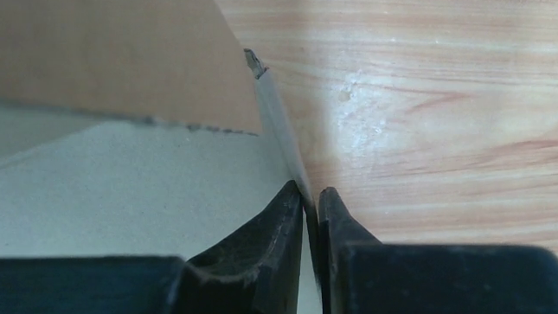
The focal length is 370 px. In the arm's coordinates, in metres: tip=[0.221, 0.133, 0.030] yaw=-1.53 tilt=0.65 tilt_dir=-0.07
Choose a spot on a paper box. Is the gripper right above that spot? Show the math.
Paper box: pixel (130, 147)
Spot straight below the gripper: (310, 176)
Offset right in the image ≈ -0.074 m
Offset up in the image ≈ 0.016 m
Image right, in the arm's axes = (cos(yaw), sin(yaw)) = (cos(-1.53), sin(-1.53)) = (0.041, -0.999)
Image up, in the arm's axes = (-sin(yaw), cos(yaw)) = (0.999, 0.041)
Move = offset right × image right + offset up × image up = -0.074 × (0.041, -0.999) + 0.016 × (0.999, 0.041) = (0.013, 0.075) m
Target = tip + move = (0.221, 0.133) + (0.013, 0.075) = (0.234, 0.208) m
Distance to move = √(0.013² + 0.075²) = 0.076 m
Lined up (within 0.02 m)? 0.076 ≥ 0.02, so no
